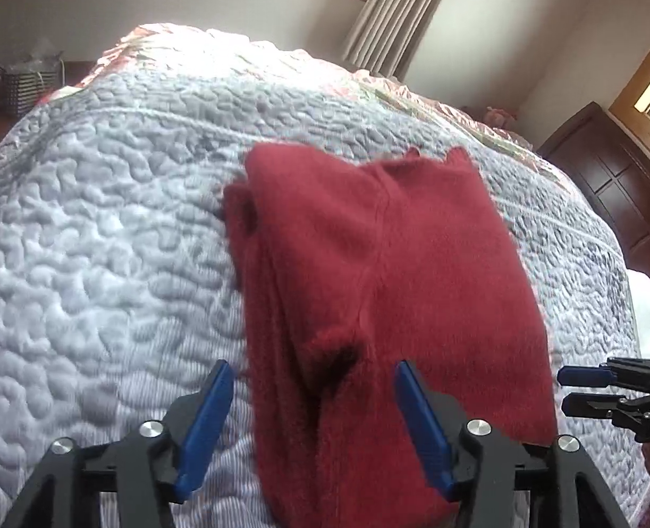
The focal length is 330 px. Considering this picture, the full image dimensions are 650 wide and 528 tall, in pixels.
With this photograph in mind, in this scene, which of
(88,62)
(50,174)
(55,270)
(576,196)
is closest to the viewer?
(55,270)

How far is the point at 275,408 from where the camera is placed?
0.15 m

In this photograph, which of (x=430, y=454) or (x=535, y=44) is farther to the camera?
(x=535, y=44)

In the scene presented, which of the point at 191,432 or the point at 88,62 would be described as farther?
the point at 88,62

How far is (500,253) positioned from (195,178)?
0.820 feet

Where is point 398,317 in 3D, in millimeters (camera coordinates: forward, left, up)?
(177, -41, -30)

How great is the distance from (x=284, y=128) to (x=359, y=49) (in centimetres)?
144.2

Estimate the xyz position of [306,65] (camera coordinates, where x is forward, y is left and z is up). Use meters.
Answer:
(1.010, 0.058, 0.710)

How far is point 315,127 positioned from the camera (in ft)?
1.12

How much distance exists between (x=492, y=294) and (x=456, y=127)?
1205 mm

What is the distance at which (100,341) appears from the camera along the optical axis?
0.14 metres

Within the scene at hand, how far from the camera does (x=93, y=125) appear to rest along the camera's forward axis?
0.741 ft

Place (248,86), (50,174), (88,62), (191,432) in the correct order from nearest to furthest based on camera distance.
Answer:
(191,432)
(50,174)
(248,86)
(88,62)

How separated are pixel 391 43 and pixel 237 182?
1.62m

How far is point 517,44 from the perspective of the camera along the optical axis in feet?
4.54

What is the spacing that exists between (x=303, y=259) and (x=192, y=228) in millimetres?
89

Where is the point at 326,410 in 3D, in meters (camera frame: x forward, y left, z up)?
(0.144, -0.001, -0.070)

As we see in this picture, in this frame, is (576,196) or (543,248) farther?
(576,196)

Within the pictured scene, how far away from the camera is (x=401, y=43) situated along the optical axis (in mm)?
1370

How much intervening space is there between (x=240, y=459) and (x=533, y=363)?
0.20m

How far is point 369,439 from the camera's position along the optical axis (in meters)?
0.14

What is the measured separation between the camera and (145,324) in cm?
15.2

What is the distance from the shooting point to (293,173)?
0.21 meters
